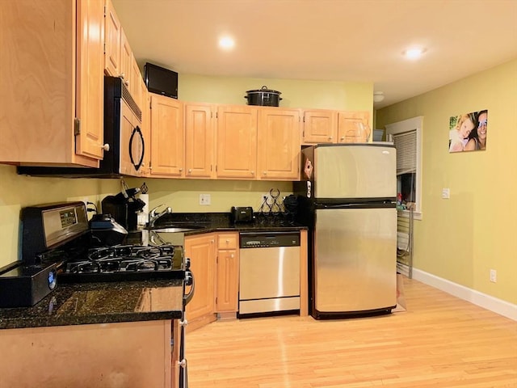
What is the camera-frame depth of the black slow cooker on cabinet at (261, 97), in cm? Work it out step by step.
Edge pixels: (244, 96), (282, 98)
True span across the view ≈ 38.8 cm
Span in pixels = sqrt((282 - 244)^2 + (98 - 96)^2) = 38 px
Focal length ≈ 350 px
Depth = focal length * true span / span in pixels = 350 * 38.8 / 38 = 357.4 cm
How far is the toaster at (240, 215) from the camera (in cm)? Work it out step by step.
Edge pixels: (230, 214), (253, 214)
True span across the view ≈ 23.3 cm
Span in pixels = 253 - 230 = 23 px
Depth = focal length * true span / span in pixels = 350 * 23.3 / 23 = 354.6 cm
